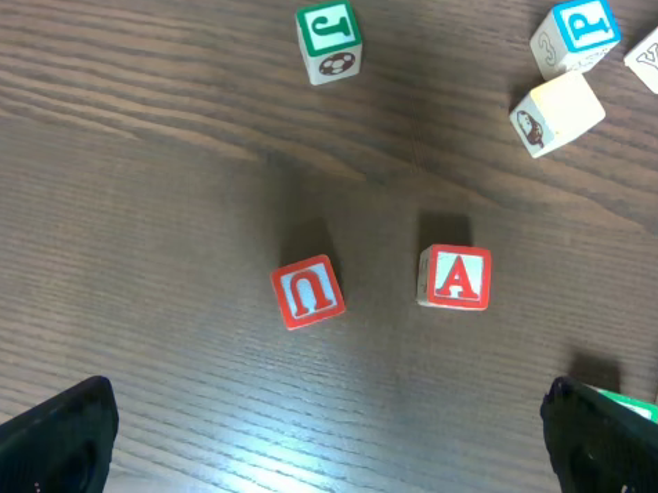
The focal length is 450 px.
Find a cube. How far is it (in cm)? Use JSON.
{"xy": [560, 111], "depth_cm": 23.0}
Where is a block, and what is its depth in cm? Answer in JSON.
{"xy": [329, 37], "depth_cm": 23.8}
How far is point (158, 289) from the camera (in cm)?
25.1
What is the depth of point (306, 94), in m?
0.266
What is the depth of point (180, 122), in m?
0.265
